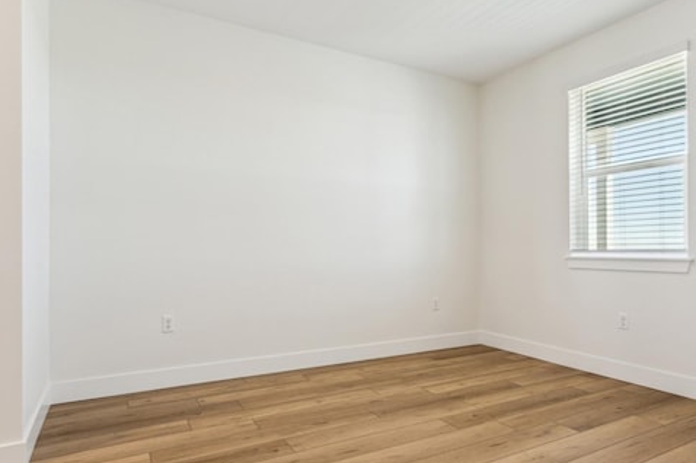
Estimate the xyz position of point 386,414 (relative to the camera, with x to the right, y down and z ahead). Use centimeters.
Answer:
(22, 104, 251)

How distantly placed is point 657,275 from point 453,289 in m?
1.74

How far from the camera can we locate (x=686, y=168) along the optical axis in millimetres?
2796

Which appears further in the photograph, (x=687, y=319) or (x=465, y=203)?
(x=465, y=203)

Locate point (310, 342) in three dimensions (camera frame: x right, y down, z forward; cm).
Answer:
(-29, 89, 357)

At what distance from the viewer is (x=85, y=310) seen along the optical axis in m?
2.87

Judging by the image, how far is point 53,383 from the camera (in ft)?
9.09

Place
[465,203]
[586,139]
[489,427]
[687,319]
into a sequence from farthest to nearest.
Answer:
[465,203]
[586,139]
[687,319]
[489,427]

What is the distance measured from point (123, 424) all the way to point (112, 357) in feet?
2.09

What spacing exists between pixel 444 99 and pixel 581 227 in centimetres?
175

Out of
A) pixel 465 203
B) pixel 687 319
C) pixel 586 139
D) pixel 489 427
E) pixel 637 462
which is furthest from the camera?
pixel 465 203

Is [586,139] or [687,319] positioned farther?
[586,139]

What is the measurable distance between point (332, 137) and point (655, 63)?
2376 mm

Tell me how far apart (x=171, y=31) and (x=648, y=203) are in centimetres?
352

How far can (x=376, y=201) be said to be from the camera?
391 cm

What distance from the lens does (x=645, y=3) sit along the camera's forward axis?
116 inches

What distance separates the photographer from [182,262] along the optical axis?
3.15 m

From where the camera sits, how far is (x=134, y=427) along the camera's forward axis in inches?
93.8

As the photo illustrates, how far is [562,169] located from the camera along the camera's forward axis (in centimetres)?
362

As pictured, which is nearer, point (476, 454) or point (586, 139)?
point (476, 454)

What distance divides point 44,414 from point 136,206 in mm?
1310

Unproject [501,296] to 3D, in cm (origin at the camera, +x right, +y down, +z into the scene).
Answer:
(147, 62, 416)

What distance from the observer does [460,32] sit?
135 inches
